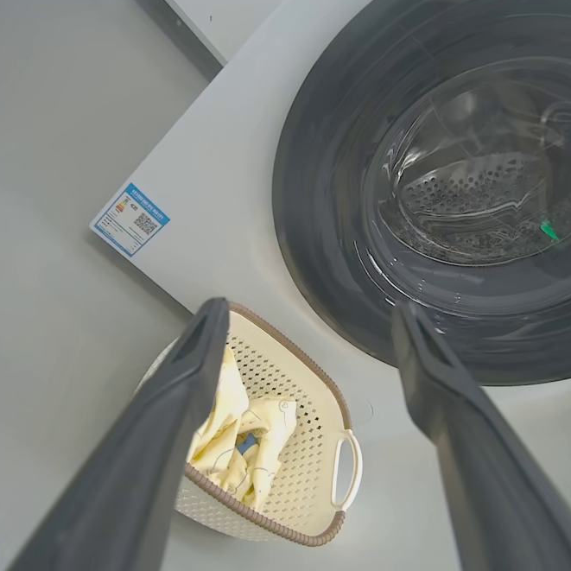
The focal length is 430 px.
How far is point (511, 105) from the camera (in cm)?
41.4
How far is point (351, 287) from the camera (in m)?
0.51
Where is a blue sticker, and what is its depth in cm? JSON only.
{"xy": [130, 222], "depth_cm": 54.6}
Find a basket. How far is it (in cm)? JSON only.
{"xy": [299, 516], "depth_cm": 52.3}
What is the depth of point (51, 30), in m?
0.73
